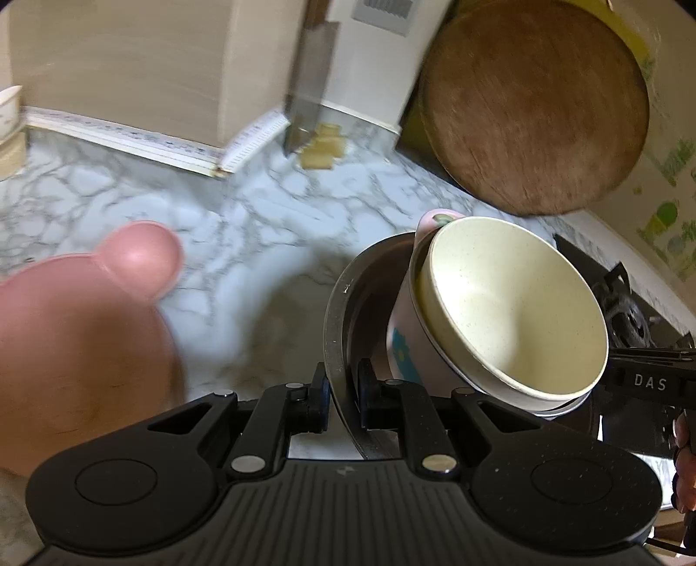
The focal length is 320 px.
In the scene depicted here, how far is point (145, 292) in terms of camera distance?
20.3 centimetres

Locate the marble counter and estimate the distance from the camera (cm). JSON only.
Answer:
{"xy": [261, 227], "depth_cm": 33.8}

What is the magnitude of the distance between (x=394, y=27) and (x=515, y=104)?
0.199m

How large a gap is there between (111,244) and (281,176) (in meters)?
0.246

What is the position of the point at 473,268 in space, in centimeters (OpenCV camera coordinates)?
(7.3, -1.2, 17.5)

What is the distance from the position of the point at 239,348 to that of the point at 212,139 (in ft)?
0.651

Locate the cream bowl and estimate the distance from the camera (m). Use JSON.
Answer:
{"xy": [513, 313], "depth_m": 0.179}

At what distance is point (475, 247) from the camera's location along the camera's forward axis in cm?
17.1

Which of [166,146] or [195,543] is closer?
[195,543]

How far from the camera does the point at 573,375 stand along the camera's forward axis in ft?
0.446

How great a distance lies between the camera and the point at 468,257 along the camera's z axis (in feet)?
0.563

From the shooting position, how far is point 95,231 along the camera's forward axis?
0.271 metres

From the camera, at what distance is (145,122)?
26.9cm

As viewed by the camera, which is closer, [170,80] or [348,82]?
[170,80]

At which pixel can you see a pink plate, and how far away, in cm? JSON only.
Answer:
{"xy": [74, 331], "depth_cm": 18.3}

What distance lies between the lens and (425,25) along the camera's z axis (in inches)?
12.60

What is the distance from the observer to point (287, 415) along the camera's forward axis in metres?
0.088

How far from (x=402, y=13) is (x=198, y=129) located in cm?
31.0

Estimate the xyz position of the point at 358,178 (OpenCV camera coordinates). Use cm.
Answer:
(1.9, -15.7, 44.1)

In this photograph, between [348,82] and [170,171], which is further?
[348,82]

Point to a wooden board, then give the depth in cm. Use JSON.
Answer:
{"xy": [535, 109], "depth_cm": 35.7}

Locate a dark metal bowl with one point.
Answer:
(343,331)
